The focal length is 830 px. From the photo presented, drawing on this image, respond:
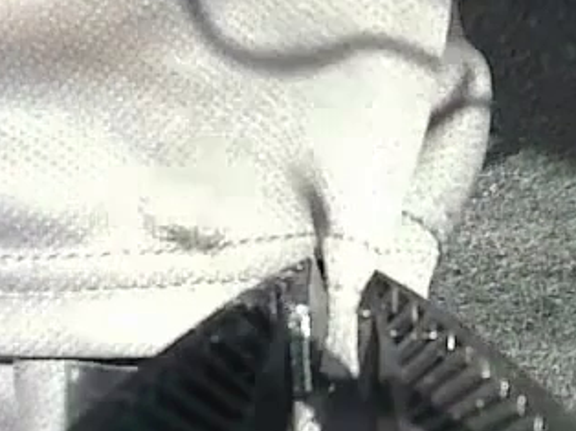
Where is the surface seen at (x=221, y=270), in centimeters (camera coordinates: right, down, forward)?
(-1.1, 0.9, 14.3)

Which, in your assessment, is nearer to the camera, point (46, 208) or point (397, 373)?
point (397, 373)

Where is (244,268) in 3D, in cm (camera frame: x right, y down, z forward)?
(-0.7, 0.9, 14.3)

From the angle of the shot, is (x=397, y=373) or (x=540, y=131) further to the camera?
(x=540, y=131)

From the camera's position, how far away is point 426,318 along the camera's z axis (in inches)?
4.68

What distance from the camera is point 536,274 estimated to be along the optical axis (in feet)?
0.560

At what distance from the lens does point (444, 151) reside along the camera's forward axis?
14.3 cm

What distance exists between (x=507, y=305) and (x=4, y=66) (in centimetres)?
10.6

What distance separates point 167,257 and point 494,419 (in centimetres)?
6.6

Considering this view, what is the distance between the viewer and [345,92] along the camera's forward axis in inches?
5.42

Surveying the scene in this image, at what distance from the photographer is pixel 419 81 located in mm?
138

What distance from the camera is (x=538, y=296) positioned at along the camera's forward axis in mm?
171

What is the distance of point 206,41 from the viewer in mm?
139

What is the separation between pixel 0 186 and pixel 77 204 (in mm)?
12

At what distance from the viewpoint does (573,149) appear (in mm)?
169
